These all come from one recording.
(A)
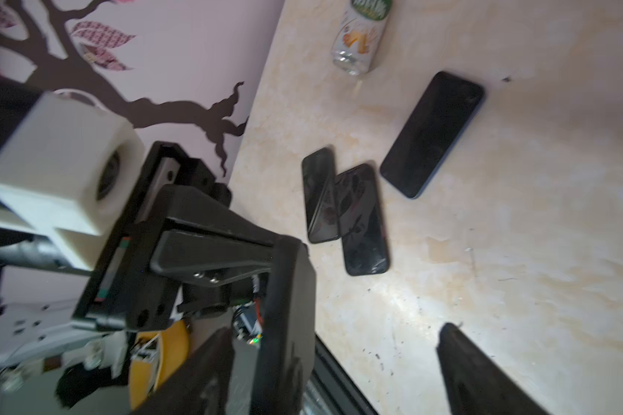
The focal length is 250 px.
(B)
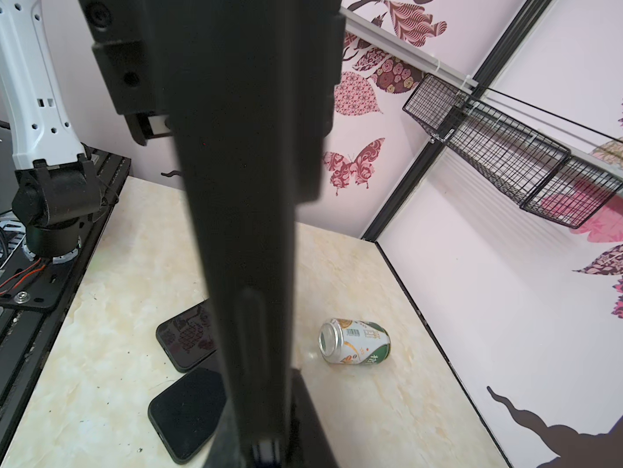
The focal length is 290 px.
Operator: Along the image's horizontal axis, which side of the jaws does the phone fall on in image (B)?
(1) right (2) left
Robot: (2)
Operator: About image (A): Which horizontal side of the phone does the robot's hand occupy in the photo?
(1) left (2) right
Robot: (1)
